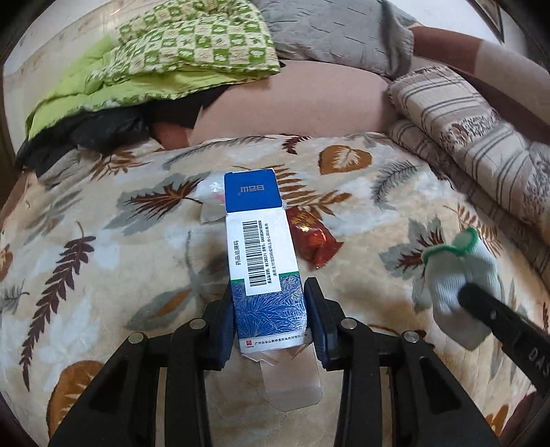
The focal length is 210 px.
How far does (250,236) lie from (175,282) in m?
0.114

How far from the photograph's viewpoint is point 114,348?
0.122 meters

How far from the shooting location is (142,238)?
0.697ft

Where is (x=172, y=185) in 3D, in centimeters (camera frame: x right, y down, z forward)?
(-15.6, -6.8, 29.7)

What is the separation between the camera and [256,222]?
11.6cm

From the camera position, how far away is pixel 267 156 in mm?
371

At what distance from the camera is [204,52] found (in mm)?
322

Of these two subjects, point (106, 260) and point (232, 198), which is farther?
point (106, 260)

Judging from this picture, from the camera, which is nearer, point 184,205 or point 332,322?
point 332,322

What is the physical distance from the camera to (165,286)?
17.4cm

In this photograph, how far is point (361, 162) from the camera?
385mm

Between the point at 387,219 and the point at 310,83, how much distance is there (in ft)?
1.338

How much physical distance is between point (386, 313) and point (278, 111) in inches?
18.50

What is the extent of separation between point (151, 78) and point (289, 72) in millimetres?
336

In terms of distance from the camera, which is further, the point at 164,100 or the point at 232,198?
the point at 164,100

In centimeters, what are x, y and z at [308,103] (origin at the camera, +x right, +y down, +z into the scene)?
(8.8, -31.4, 45.9)

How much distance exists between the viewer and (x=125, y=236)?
0.701 ft

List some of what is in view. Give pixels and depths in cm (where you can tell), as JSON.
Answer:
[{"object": "folded striped beige blanket", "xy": [481, 144]}, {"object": "crumpled red foil wrapper", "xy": [311, 237], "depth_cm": 20.0}, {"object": "green checked quilt", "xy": [193, 45]}, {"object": "long blue-and-white cardboard medicine box", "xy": [263, 260], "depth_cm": 10.5}, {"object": "green cuff", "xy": [454, 279]}, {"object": "grey quilted cover", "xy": [337, 34]}]
